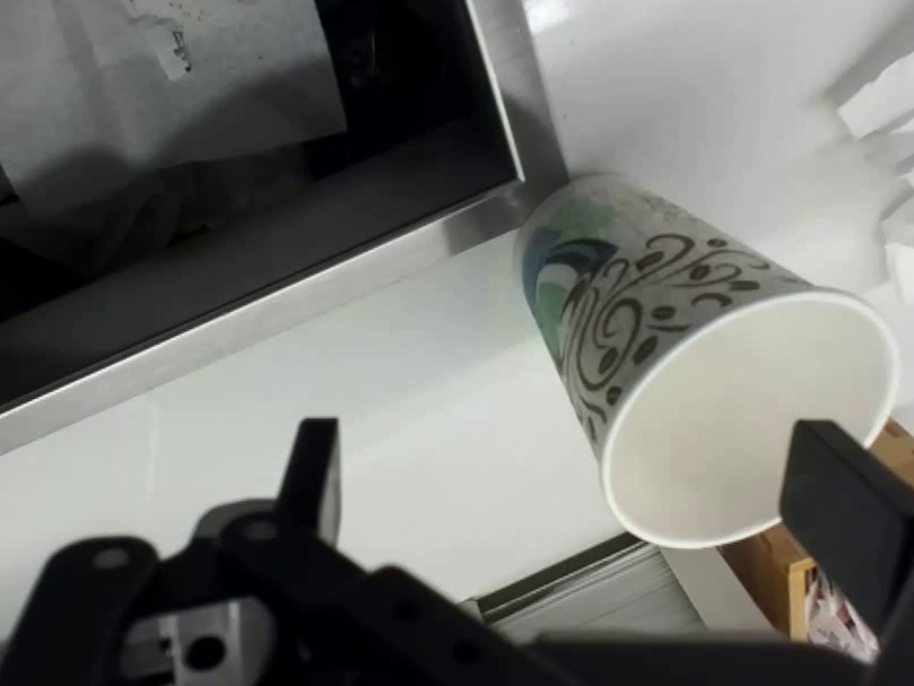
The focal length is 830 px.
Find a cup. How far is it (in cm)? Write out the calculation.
Pixel: (656, 315)
Opposite edges: (569, 396), (834, 289)
Size in pixels = √((834 - 569)² + (396 - 289)²) = 286 px
Physical size ≈ 7.8 cm
Distance = focal length · physical size / size in pixels = 830 · 7.8 / 286 = 22.6 cm
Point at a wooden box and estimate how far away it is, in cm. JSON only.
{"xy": [773, 567], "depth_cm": 37.2}
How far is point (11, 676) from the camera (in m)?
0.087
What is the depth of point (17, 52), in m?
0.393
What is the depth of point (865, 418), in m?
0.239
